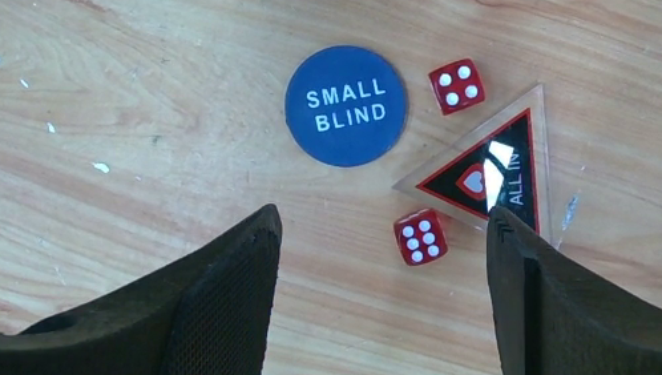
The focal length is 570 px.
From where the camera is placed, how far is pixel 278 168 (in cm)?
23.7

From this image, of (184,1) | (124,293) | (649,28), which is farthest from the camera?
(184,1)

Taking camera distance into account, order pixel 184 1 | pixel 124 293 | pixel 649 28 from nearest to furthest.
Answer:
pixel 124 293 → pixel 649 28 → pixel 184 1

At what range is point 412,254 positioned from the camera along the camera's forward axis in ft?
0.705

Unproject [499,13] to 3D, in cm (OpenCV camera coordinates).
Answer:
(6.7, -6.9, 21.6)

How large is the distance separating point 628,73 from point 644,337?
0.586 feet

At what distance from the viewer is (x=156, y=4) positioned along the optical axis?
9.31 inches

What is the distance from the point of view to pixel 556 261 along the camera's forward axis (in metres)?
0.102

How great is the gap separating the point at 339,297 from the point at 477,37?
0.119 metres

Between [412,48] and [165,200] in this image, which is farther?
[165,200]

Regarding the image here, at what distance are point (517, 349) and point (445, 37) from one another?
0.146 m

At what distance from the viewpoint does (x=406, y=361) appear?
0.783ft

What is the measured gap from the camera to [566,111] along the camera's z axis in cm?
21.6

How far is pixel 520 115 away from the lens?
217 mm

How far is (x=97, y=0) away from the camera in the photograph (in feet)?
0.787

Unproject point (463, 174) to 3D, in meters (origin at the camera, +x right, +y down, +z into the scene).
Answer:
(0.053, -0.005, 0.223)

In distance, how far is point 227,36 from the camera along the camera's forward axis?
0.234 metres

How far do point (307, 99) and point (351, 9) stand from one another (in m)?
0.040

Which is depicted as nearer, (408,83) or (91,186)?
(408,83)

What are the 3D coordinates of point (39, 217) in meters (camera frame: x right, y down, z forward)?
(-0.119, 0.012, 0.255)

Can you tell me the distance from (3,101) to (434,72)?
0.177 m

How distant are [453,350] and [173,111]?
0.494ft
